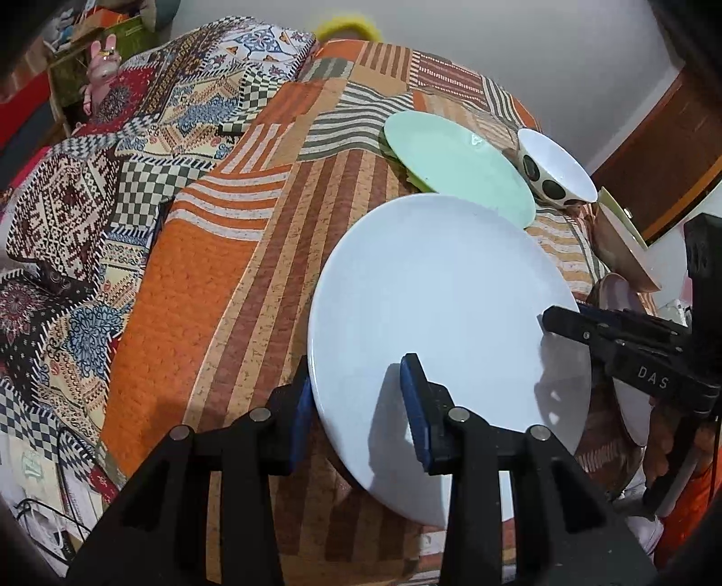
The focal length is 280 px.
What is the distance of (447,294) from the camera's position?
15.0cm

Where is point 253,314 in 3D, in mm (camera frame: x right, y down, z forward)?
(-63, 13, 151)

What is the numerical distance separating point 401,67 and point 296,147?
0.460 metres

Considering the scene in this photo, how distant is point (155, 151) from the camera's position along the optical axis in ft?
0.905

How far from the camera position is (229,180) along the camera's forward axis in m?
0.234

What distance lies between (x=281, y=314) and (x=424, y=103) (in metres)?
0.395

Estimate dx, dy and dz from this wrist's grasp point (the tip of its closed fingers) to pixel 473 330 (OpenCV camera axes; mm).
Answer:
(63, -12, 17)

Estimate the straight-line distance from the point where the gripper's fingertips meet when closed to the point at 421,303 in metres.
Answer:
0.044

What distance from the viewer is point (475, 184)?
253mm

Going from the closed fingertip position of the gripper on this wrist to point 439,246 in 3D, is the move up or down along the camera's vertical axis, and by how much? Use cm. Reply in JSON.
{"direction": "up", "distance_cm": 6.1}

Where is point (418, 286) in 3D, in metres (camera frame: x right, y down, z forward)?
(0.030, -0.003, 0.144)

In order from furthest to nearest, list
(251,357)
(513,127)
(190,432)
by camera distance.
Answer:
(513,127), (251,357), (190,432)

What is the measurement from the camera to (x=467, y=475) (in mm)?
52

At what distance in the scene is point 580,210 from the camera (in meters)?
0.303

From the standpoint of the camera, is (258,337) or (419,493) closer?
(419,493)

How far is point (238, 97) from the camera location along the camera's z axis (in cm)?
34.2

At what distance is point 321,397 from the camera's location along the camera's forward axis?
0.098 m

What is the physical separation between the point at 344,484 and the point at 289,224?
0.560ft

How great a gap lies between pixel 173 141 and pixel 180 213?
0.756ft

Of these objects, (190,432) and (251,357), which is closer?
(190,432)

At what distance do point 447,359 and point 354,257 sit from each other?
70 millimetres

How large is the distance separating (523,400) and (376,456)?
98 millimetres

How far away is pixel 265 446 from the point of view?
6.7 cm

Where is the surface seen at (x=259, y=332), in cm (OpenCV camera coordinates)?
(-5.6, 2.3, 14.4)

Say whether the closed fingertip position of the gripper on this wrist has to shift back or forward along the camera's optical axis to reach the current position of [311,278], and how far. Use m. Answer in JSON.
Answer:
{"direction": "forward", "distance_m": 0.032}

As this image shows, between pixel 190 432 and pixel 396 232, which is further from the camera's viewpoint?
pixel 396 232

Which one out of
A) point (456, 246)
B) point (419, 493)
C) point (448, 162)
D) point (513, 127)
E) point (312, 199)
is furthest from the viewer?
point (513, 127)
